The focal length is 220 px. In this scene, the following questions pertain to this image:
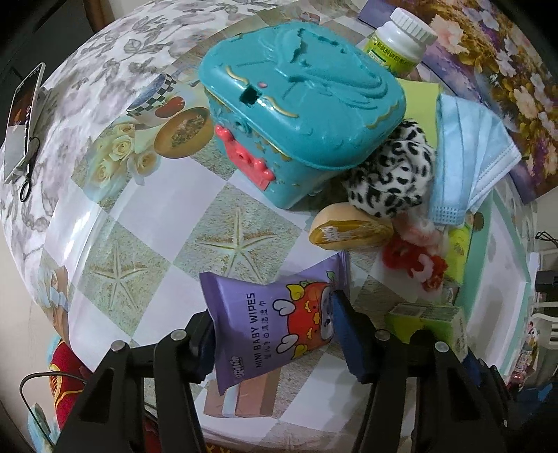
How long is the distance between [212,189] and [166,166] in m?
0.035

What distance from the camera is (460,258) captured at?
12.3 centimetres

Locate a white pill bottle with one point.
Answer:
(401, 38)

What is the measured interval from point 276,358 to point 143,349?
0.065m

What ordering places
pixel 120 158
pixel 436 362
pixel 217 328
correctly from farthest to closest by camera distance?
pixel 120 158 > pixel 217 328 > pixel 436 362

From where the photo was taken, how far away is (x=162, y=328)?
104 mm

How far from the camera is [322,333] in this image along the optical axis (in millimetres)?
106

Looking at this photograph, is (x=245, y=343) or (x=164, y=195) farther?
(x=164, y=195)

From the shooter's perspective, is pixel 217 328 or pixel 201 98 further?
pixel 201 98

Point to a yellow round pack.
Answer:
(349, 226)

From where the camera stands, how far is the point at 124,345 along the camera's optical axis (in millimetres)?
63

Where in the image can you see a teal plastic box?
[299,104]

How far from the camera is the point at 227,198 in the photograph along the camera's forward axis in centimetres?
12.0

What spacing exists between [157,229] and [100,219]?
4.4 centimetres

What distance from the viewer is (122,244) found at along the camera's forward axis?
0.338 feet

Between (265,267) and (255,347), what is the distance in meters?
0.046

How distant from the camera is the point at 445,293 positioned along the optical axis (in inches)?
5.57

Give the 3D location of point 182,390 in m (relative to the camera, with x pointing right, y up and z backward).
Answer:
(-0.030, -0.047, -0.050)

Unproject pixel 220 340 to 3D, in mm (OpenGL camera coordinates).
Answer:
(-26, -46, -86)

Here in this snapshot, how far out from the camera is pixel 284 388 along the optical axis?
0.368 ft

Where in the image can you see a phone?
(21, 115)
